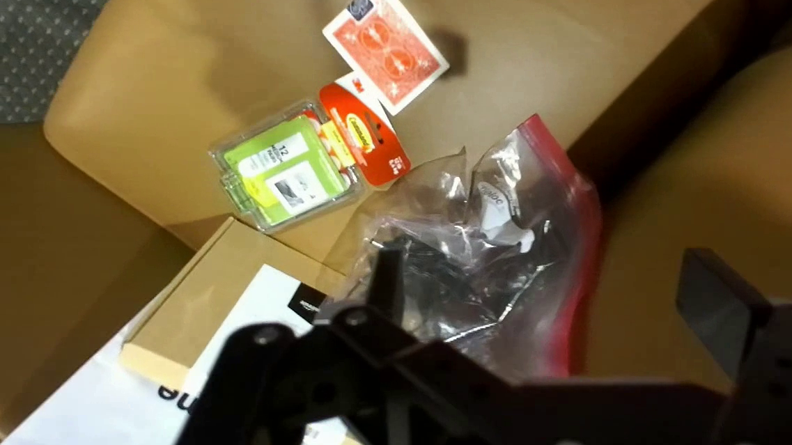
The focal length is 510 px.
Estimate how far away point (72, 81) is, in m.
0.53
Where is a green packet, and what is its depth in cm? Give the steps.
Pixel: (286, 179)
Edge pixels: (230, 198), (331, 147)
Apparent span = √((331 - 230)² + (198 - 147)²) = 113 px
Real span ≈ 11.4 cm
Distance from the camera = focal length × real span / apparent span = 510 × 11.4 / 113 = 51.5 cm
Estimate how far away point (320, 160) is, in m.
0.48
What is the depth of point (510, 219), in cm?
44.9
